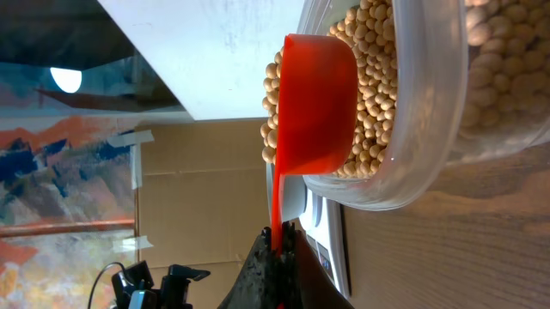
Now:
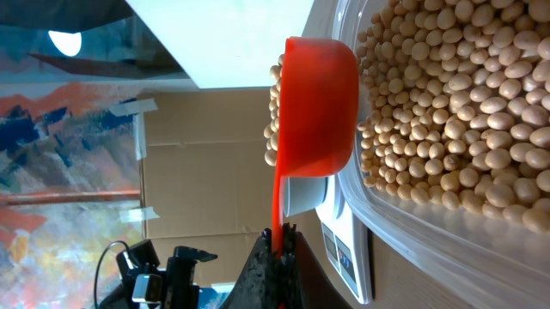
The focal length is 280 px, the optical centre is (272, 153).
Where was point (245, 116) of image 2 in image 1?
[238, 145]
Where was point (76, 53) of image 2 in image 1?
[77, 89]
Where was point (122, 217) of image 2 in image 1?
[115, 247]
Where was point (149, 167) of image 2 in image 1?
[145, 196]
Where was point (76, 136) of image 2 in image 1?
[73, 166]
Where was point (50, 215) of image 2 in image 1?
[42, 246]
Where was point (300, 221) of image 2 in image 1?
hidden
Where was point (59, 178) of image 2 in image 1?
[54, 209]
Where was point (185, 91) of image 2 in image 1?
[181, 123]
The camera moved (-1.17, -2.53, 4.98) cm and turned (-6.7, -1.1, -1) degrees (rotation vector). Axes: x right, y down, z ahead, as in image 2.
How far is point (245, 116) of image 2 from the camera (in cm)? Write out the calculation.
Match in image 1: (238, 145)
Lens distortion: small
Without the rotation = (238, 145) rotated by (6.7, 1.1, 1) degrees = (244, 111)
Disparity in y = 111 - 116 = -5 px, too small to triangulate
Estimated depth ~ 117.3 cm
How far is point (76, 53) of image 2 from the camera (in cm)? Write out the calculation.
Match in image 1: (77, 89)
Lens distortion: small
Without the rotation = (77, 89) rotated by (6.7, 1.1, 1) degrees = (80, 51)
Disparity in x = 80 - 76 = 4 px, too small to triangulate
Estimated depth ~ 112.9 cm
